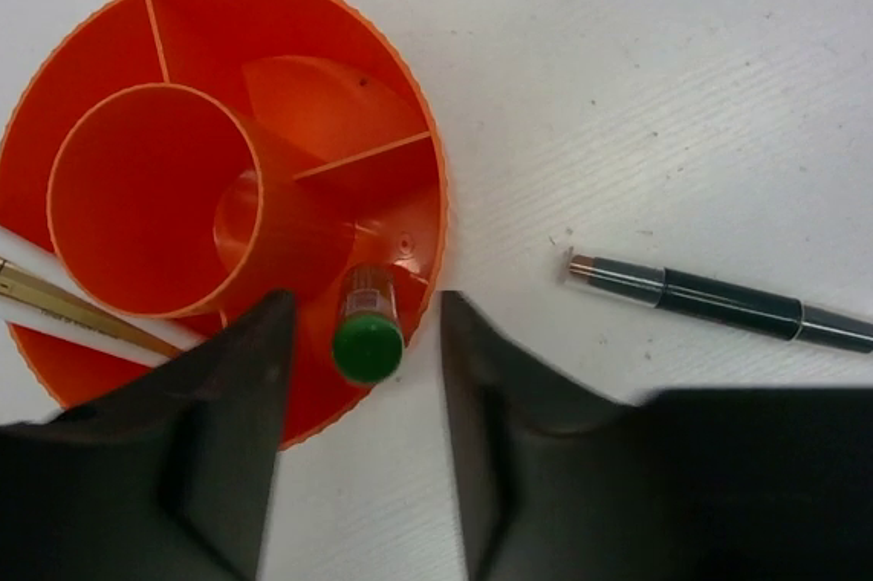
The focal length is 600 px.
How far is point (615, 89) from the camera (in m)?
0.247
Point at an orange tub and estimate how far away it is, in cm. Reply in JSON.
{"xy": [94, 31], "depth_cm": 18.8}
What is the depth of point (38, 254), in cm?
17.0
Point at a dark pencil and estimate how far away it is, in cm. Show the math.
Location: (720, 303)
Edges: (715, 321), (725, 281)
Size in the image = √((725 − 715)² + (321 − 281)²) = 41 px
Physical size ≈ 1.6 cm
Depth = focal length × physical size ÷ size in the image = 600 × 1.6 ÷ 41 = 23.4 cm
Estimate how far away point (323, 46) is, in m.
0.217
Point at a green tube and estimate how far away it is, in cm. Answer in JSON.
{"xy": [367, 343], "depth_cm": 13.6}
